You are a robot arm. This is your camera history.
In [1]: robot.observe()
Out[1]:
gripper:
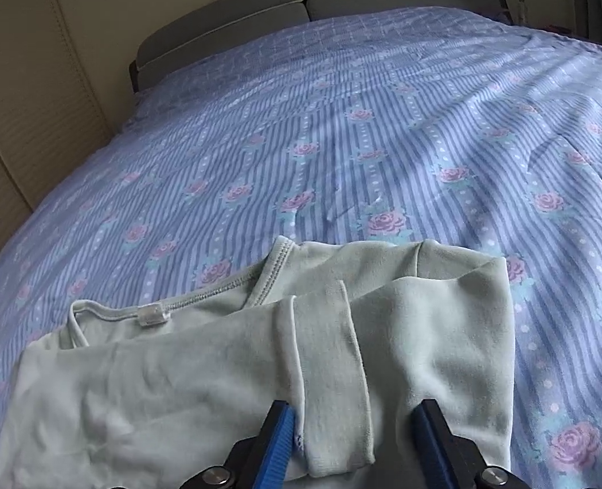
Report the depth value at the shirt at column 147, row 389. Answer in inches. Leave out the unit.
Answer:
6.0
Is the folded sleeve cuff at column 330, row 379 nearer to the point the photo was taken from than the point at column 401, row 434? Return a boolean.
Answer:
false
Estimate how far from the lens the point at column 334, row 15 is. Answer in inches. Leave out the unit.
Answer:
53.3
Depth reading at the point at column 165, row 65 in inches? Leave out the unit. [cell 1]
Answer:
59.7
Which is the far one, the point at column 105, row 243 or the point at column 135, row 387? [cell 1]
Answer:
point at column 105, row 243
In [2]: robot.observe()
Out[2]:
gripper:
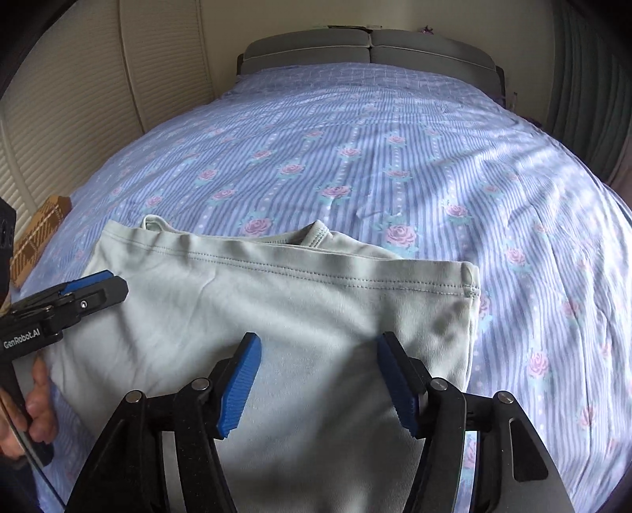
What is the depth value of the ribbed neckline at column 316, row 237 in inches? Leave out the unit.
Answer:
5.8
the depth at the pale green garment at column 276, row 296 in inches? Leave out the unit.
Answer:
5.2
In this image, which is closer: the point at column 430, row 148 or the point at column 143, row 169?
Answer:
point at column 430, row 148
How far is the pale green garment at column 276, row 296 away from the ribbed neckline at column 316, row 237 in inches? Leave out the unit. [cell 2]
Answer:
1.7
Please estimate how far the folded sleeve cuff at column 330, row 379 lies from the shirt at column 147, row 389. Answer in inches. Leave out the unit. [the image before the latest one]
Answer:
3.8
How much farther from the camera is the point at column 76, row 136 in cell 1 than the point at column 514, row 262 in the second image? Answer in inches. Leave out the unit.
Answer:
61.3
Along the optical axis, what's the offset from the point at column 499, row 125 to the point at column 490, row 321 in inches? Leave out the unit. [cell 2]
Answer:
-12.1
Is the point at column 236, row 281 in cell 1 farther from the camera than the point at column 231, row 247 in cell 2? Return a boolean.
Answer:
true
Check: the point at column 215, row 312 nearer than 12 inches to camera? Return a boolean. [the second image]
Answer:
true
